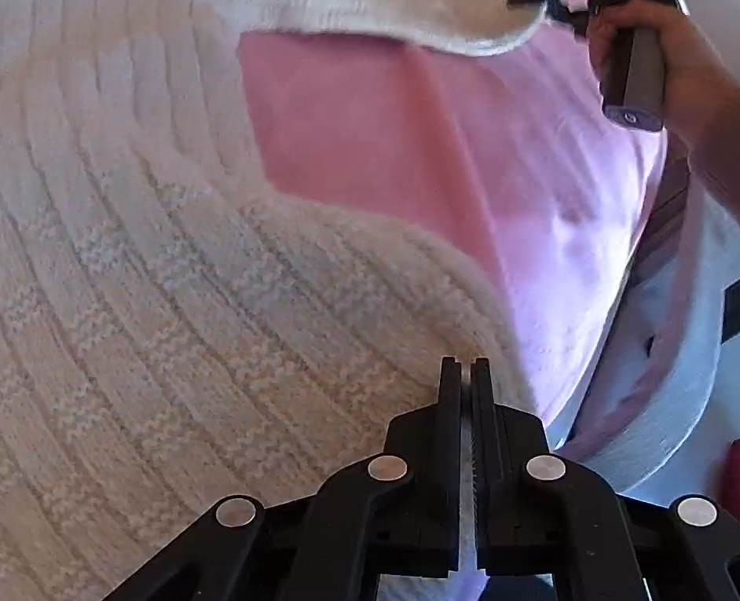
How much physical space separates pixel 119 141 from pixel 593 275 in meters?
0.249

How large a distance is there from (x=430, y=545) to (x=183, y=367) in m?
0.087

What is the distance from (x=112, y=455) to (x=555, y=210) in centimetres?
25.4

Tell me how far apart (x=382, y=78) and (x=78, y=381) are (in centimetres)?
22.6

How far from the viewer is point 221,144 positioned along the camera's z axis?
0.185 metres

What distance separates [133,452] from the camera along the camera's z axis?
11.4cm

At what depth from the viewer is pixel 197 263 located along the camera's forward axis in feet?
0.460

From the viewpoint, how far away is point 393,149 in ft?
0.761

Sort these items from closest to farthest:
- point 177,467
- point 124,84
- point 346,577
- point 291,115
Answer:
1. point 346,577
2. point 177,467
3. point 124,84
4. point 291,115

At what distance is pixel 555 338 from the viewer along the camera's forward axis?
0.219 m

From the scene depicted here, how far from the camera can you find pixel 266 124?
205 millimetres

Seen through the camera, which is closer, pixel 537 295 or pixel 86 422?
pixel 86 422

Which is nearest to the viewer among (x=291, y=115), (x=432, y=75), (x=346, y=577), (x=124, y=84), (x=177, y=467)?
(x=346, y=577)

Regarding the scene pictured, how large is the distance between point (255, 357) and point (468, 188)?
15.2 centimetres

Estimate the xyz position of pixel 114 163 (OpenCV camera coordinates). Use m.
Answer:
(-0.091, -0.044, 0.147)

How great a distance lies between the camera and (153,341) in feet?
0.422

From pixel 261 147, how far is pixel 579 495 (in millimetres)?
180

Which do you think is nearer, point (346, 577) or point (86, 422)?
point (346, 577)

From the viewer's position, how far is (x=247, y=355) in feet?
0.434

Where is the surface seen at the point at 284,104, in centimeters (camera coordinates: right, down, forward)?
(-4.4, -9.2, 21.6)

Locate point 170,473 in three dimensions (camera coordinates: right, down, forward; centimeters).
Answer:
(-5.3, 4.5, 11.3)

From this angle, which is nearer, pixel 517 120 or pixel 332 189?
pixel 332 189

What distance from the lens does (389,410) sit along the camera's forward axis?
0.130m
